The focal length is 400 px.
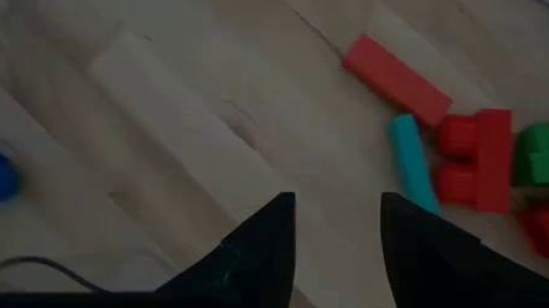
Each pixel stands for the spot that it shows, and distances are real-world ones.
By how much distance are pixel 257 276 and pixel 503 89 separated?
0.264 meters

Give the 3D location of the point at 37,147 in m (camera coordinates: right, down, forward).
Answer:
(-0.169, -0.005, 0.295)

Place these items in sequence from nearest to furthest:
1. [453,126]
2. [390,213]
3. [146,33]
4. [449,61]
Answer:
[390,213] → [453,126] → [449,61] → [146,33]

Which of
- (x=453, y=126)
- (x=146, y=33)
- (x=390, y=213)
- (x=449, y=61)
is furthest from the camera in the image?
(x=146, y=33)

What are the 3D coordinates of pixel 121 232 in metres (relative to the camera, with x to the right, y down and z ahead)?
(-0.105, 0.054, 0.285)

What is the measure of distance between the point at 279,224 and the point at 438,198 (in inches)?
7.70

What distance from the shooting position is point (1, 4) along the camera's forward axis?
0.304 meters

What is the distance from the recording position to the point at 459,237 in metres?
0.076

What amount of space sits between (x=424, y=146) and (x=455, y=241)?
0.667 ft

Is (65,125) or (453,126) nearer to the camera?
(453,126)

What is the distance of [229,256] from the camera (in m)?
0.070

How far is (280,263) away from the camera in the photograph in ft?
0.264

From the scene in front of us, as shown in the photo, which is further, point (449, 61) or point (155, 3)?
point (155, 3)

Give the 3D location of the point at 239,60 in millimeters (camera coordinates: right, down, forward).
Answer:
(-25, -66, 283)

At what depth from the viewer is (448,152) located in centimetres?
24.7

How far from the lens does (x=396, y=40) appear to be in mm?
271

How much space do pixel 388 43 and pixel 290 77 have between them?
7.3 cm

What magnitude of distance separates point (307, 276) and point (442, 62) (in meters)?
0.174

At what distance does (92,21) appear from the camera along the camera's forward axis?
0.970 ft

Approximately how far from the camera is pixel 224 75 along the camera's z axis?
0.283 metres

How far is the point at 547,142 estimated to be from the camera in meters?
0.232

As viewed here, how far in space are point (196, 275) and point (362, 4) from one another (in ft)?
0.843
